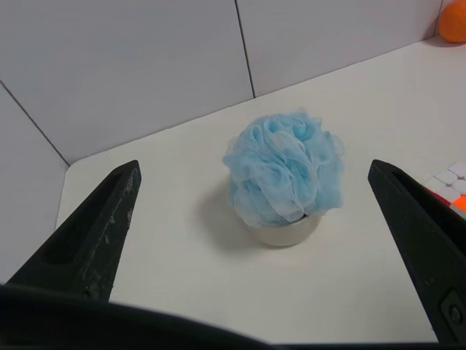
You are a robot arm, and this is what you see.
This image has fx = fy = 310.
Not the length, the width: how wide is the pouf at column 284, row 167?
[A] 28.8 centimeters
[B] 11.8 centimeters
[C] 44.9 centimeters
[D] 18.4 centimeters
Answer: B
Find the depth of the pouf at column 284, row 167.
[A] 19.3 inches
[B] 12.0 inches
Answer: B
